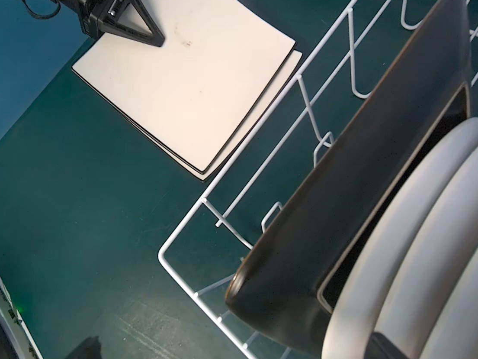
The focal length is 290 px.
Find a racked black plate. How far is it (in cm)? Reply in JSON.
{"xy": [361, 197], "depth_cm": 14.4}
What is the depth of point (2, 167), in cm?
52.3
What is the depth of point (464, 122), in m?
0.17
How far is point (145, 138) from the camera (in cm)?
44.7
